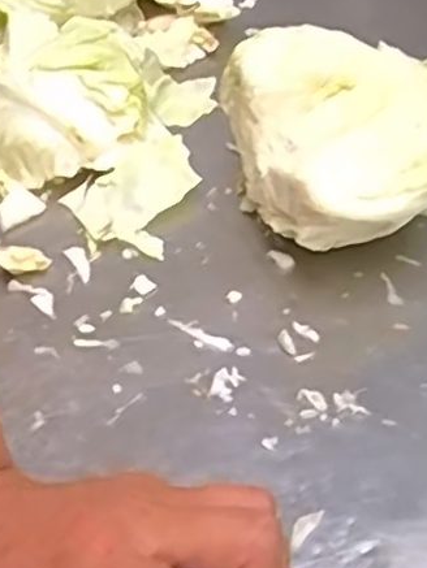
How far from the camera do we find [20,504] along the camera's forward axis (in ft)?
1.00

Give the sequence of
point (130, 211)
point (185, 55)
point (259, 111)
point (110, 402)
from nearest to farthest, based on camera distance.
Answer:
point (110, 402)
point (259, 111)
point (130, 211)
point (185, 55)

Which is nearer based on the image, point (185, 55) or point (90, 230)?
point (90, 230)

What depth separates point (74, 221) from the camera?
1.759ft

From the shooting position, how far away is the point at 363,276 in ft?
1.65

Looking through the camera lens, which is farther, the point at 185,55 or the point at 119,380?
the point at 185,55

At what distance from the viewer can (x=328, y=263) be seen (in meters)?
0.51

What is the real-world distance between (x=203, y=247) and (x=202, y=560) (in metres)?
0.26

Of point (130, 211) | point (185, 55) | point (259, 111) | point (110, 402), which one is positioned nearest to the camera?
point (110, 402)

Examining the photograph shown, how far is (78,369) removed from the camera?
0.45 meters

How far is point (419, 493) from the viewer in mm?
401

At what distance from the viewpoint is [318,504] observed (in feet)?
1.31

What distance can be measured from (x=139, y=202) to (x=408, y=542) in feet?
0.86

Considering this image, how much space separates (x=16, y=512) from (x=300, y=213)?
0.788ft

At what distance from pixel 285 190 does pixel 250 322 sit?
77mm

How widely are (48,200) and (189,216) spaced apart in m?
0.09

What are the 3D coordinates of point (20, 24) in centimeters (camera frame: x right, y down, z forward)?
(-14.4, -19.3, 61.6)

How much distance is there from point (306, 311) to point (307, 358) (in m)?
0.04

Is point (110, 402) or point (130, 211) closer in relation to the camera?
point (110, 402)

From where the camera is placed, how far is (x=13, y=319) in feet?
1.57

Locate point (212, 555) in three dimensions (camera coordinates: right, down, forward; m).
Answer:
(0.000, 0.087, 0.280)

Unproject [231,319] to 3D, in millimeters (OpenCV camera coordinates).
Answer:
(10, 19, 478)

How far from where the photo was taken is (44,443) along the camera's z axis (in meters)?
0.43
